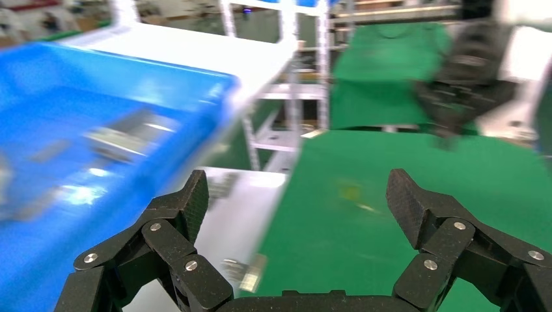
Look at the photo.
1. I'd like to know the distance between the tray at pixel (65, 195) and the spot at (257, 57). Roughly is fine. Say it as you would aloud.
forty-eight centimetres
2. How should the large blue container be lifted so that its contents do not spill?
Keep it level, supporting both sides.
3. I'd like the distance from the camera to the spot at (88, 63). Roughly is fine. Say it as you would aloud.
forty-four centimetres
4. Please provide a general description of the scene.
A black gripper with two jaws is held over a green surface in what appears to be a workshop or laboratory. To the left, a blue container holding some metallic-looking items rests on a white surface. The blurred background includes a white frame, another green surface and a dark piece of equipment on the right.
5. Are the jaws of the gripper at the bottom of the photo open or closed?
The gripper's jaws are open, with a wide gap between them.
6. Find the distance between the green table at pixel (351, 227) and the camera. Roughly is fine. Say it as you would aloud.
fifty-nine centimetres
